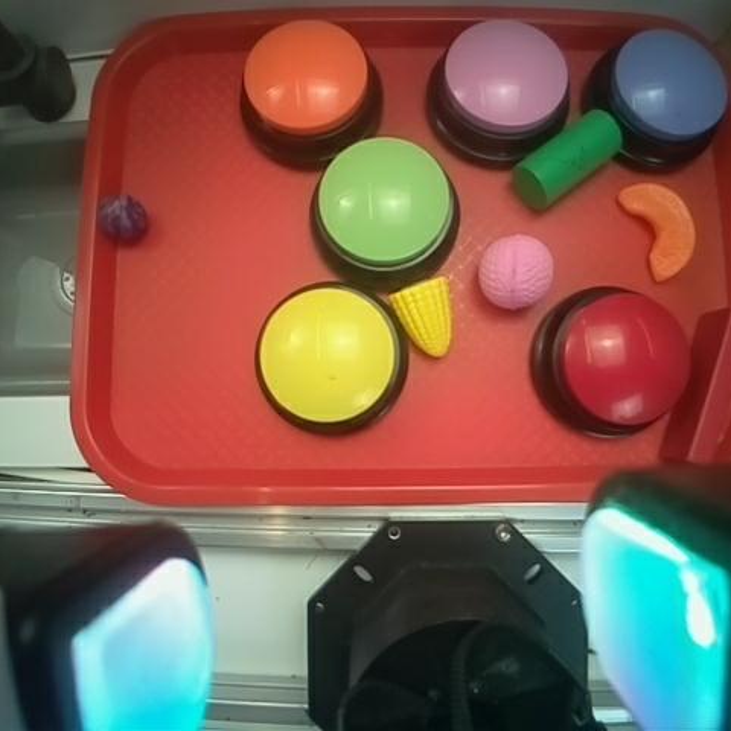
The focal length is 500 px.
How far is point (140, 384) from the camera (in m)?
0.292
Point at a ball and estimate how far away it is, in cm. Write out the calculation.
Position in the image: (121, 217)
Edge pixels: (98, 219), (148, 219)
Size in the image = 148 − 98 = 50 px
Actual size ≈ 2.7 cm
Distance from the camera = focal length × actual size ÷ size in the image = 500 × 2.7 ÷ 50 = 27.0 cm
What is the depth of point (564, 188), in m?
0.285
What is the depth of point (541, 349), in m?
0.286
